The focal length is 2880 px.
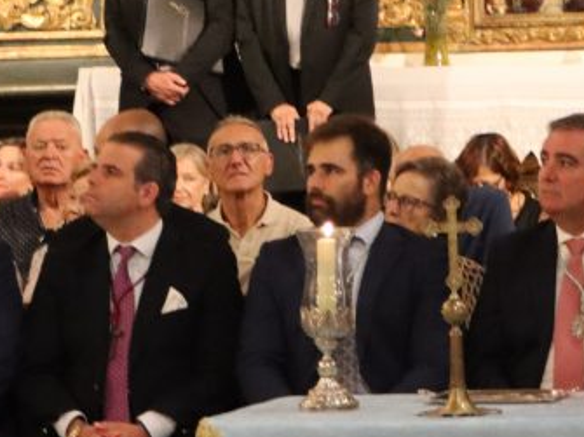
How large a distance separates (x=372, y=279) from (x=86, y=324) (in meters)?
0.76

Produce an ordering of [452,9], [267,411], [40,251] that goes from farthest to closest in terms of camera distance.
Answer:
[452,9] > [40,251] > [267,411]

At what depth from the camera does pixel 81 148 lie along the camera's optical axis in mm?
8906

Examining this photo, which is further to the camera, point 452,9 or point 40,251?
point 452,9

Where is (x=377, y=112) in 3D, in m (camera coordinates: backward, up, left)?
(-10.87, 0.40, -0.32)

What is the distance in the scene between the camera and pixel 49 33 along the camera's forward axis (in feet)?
40.4

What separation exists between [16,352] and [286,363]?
0.71m

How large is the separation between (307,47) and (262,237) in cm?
220

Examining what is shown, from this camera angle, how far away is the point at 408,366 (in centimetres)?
742

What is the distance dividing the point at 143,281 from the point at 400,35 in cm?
483

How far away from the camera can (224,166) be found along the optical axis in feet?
26.7

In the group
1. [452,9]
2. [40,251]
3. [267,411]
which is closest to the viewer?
[267,411]

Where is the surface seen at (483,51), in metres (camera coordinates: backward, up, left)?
(-11.93, 0.69, -0.79)

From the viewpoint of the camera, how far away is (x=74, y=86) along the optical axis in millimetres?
12079

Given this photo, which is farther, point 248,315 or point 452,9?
point 452,9

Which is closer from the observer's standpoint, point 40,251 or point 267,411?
point 267,411

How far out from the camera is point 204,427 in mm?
6192

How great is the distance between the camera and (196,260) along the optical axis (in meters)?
7.55

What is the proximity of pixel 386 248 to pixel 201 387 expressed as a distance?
23.5 inches

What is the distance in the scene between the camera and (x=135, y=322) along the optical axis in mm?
7473

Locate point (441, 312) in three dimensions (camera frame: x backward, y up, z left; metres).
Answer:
(-6.98, -0.23, -0.36)

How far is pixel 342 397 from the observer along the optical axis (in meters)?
6.40

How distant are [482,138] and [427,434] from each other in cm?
360
